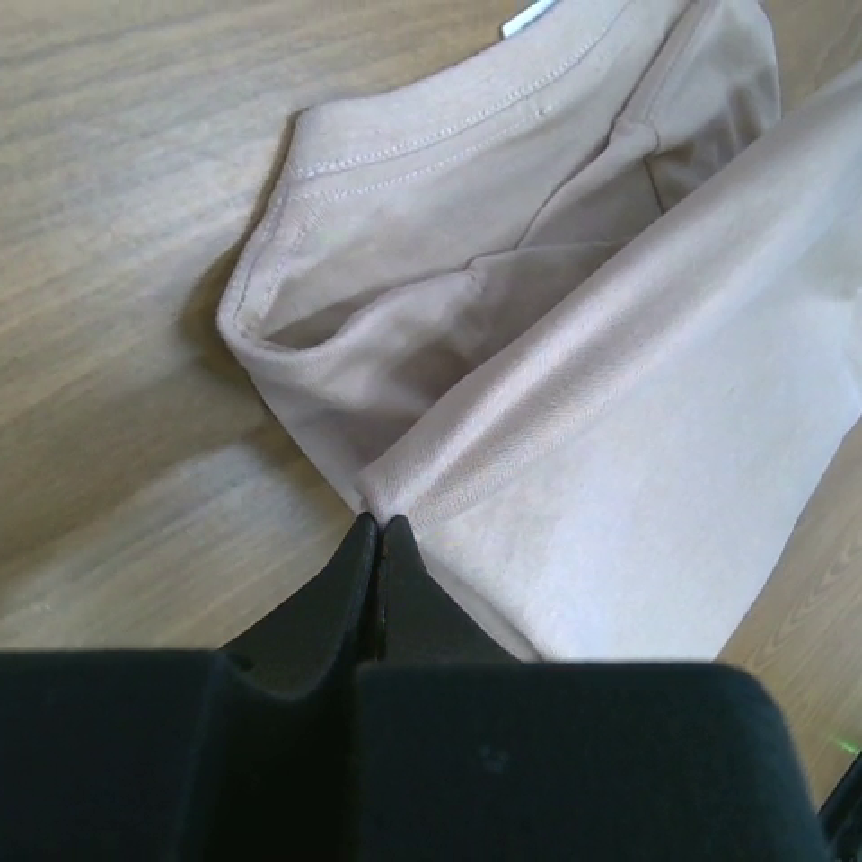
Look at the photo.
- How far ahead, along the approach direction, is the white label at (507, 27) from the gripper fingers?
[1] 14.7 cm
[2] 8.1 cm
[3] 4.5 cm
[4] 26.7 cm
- 1
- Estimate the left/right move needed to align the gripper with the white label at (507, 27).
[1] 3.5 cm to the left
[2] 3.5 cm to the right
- 2
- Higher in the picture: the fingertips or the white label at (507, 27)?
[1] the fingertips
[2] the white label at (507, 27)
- 2
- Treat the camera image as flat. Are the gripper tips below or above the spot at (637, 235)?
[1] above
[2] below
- 2
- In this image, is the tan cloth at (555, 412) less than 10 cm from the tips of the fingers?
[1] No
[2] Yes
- 2
